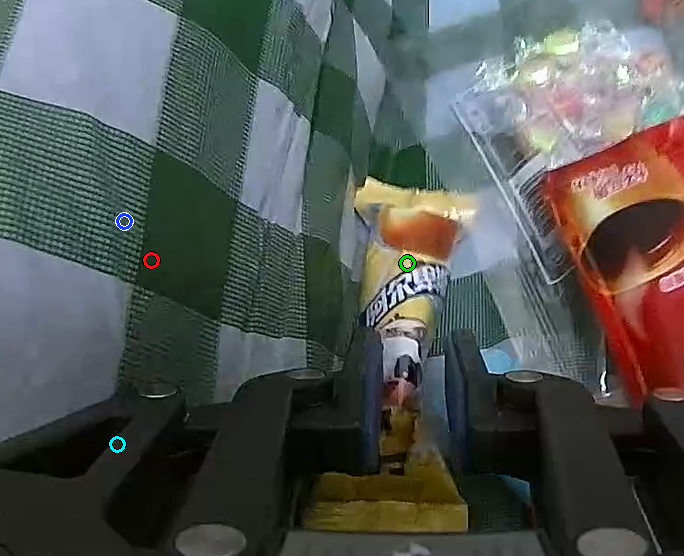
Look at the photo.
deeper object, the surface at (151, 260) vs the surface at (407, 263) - the surface at (407, 263)
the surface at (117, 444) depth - 3.2 inches
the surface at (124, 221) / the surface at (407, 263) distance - 2.7 inches
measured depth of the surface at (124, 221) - 4.6 inches
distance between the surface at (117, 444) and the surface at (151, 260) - 1.8 inches
